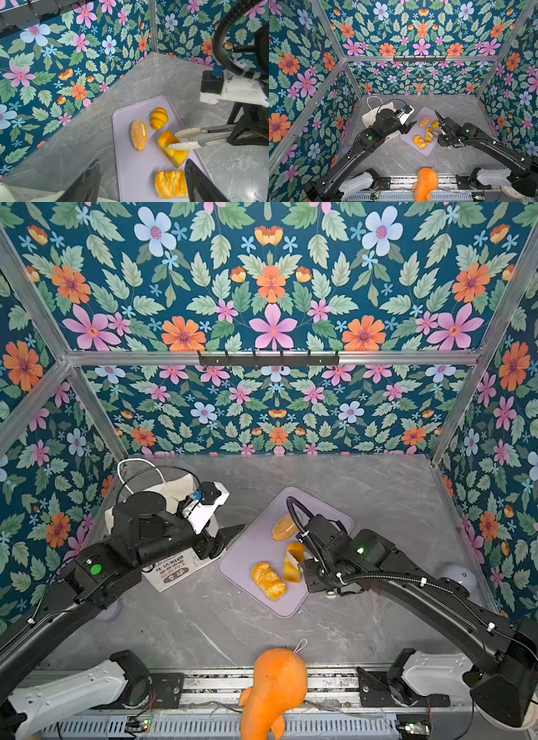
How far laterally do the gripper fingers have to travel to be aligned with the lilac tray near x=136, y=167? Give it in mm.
Left by 19 millimeters

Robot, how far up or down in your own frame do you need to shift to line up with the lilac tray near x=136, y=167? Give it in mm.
Down by 281 millimeters

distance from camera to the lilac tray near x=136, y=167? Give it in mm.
About 393 millimeters

